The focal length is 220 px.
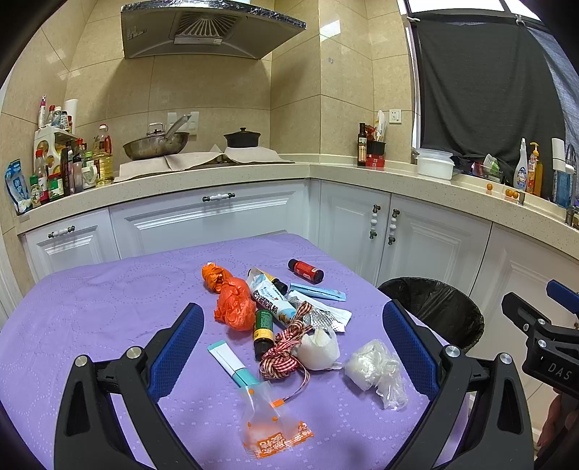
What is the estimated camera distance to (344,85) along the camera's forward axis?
37.92 inches

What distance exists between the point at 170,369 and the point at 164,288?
12.78 inches

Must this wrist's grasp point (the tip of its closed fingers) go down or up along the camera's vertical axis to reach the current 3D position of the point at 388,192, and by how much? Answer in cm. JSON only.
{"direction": "up", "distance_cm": 19.9}

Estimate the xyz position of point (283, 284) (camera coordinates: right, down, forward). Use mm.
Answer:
(-14, 63, 336)

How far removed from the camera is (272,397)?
0.468 ft

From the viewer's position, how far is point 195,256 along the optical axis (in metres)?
0.458

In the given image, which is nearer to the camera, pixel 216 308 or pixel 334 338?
pixel 334 338

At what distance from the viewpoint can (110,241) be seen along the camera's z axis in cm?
54.9

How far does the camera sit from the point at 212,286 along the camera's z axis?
0.334m

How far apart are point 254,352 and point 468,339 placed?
45.0cm

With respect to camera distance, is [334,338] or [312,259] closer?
[334,338]

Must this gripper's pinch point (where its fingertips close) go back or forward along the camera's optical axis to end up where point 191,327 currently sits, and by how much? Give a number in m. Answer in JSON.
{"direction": "back", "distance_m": 0.037}

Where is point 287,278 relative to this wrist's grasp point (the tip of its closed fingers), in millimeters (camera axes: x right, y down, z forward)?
(-10, 26, 252)

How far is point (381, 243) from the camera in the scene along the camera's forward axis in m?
0.731

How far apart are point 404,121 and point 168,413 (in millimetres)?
1434

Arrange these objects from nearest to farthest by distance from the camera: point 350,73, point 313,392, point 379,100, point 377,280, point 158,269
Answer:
point 313,392 < point 158,269 < point 377,280 < point 350,73 < point 379,100

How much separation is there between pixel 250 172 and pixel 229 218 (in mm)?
184

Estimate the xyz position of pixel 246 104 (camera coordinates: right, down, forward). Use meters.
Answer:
(-0.295, -0.879, 1.184)

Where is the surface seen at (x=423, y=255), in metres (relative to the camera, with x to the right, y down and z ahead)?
(0.404, 0.037, 0.603)

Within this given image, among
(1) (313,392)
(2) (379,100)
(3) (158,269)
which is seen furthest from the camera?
(2) (379,100)

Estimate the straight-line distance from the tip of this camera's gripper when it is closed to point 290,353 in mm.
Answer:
98

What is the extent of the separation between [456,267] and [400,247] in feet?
0.678

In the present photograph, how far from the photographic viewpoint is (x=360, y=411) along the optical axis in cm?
15.9

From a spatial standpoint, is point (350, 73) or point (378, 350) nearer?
point (378, 350)

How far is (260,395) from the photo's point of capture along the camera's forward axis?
5.44 inches

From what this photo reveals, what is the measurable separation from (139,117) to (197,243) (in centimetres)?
85.2

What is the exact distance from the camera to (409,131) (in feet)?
3.304
